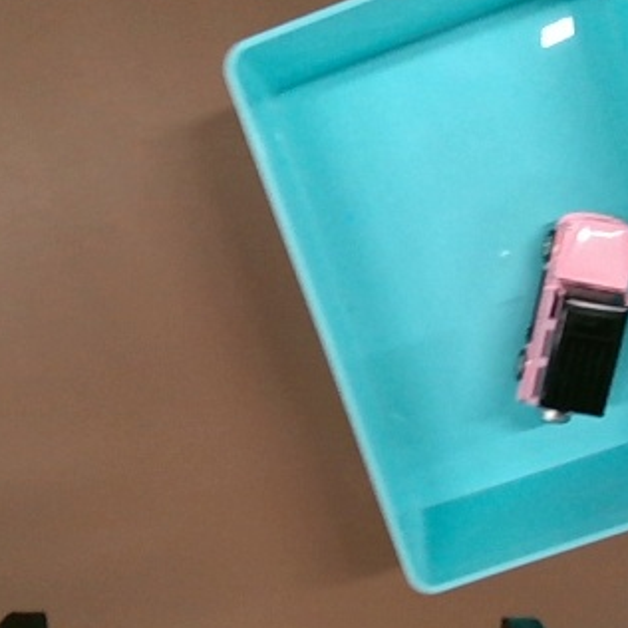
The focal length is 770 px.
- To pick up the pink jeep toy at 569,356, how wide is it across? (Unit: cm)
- approx. 5.3 centimetres
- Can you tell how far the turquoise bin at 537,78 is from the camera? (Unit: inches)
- approx. 18.9 inches
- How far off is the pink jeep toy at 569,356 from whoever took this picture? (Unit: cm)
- approx. 46.6 centimetres
